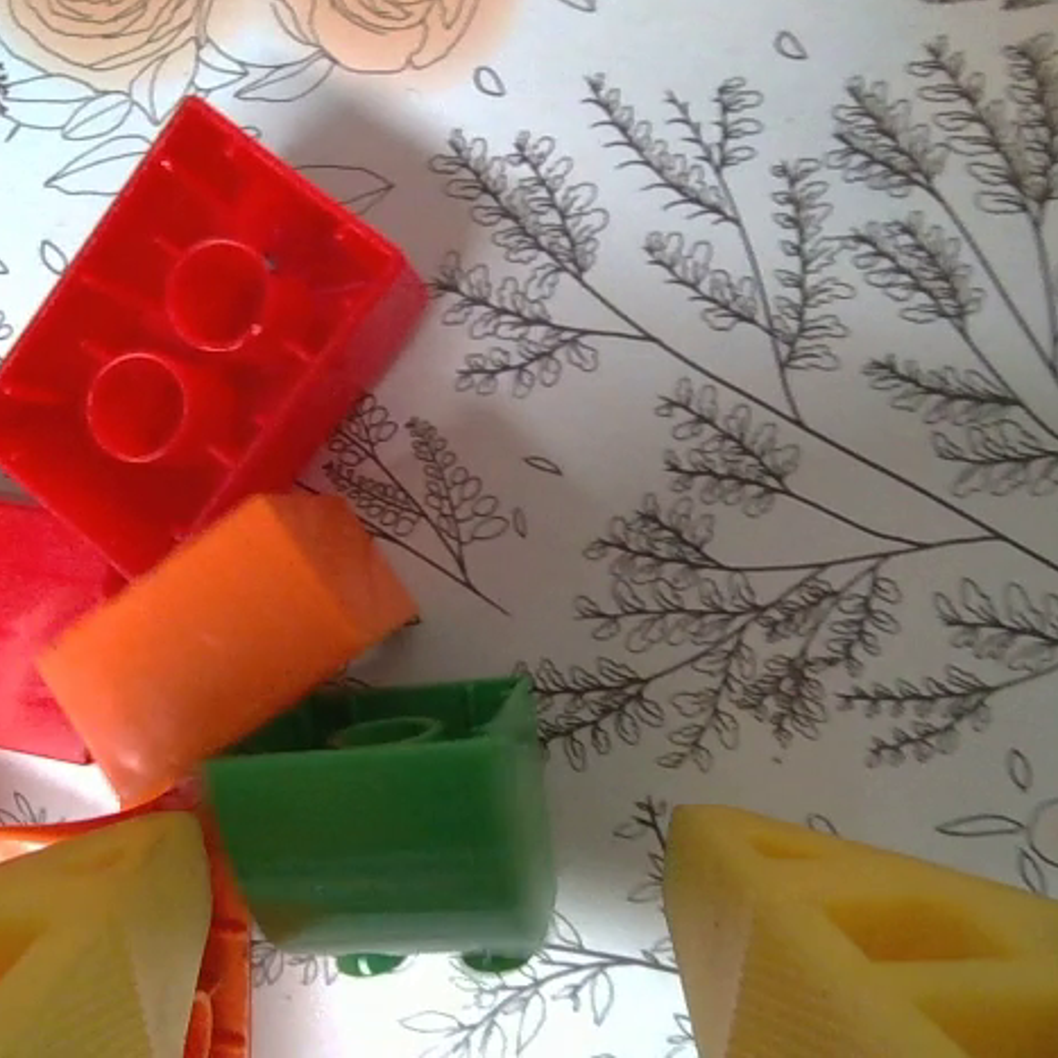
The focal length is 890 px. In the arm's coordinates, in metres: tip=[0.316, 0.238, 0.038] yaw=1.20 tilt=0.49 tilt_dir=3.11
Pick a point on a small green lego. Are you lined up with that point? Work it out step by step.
Small green lego: pixel (386, 841)
Going straight down, the gripper lands at: (436, 850)
Offset right in the image ≈ -0.003 m
Offset up in the image ≈ 0.003 m
Image right, in the arm's axes = (cos(yaw), sin(yaw)) = (cos(1.20), sin(1.20)) = (0.362, 0.932)
Image up, in the arm's axes = (-sin(yaw), cos(yaw)) = (-0.932, 0.362)
Move = offset right · image right + offset up · image up = -0.003 · (0.362, 0.932) + 0.003 · (-0.932, 0.362) = (-0.004, -0.002) m
Target = tip + move = (0.316, 0.238) + (-0.004, -0.002) = (0.312, 0.236) m
Length of the move = √((-0.004)² + (-0.002)²) = 0.004 m
Lined up (within 0.02 m)? 0.004 < 0.02, so yes
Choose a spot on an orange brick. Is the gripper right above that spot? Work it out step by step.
Orange brick: pixel (227, 637)
Going straight down, the gripper lands at: (436, 850)
Offset right in the image ≈ -0.019 m
Offset up in the image ≈ 0.022 m
Image right, in the arm's axes = (cos(yaw), sin(yaw)) = (cos(1.20), sin(1.20)) = (0.362, 0.932)
Image up, in the arm's axes = (-sin(yaw), cos(yaw)) = (-0.932, 0.362)
Move = offset right · image right + offset up · image up = -0.019 · (0.362, 0.932) + 0.022 · (-0.932, 0.362) = (-0.027, -0.010) m
Target = tip + move = (0.316, 0.238) + (-0.027, -0.010) = (0.289, 0.228) m
Length of the move = √((-0.027)² + (-0.010)²) = 0.029 m
Lined up (within 0.02 m)? 0.029 ≥ 0.02, so no
